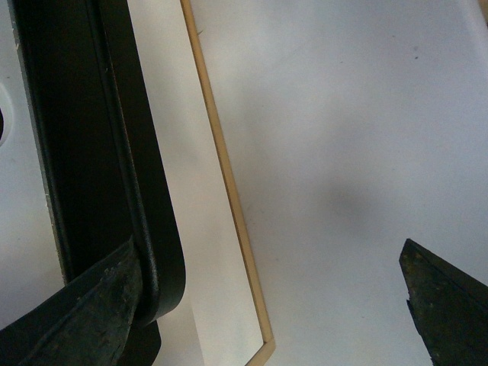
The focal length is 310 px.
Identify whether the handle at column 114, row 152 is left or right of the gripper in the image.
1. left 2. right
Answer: 1.
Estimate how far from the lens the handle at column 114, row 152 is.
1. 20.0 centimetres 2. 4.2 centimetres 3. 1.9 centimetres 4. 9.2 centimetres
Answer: 4.
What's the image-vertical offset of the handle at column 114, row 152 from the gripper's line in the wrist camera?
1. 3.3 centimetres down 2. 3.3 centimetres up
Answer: 2.
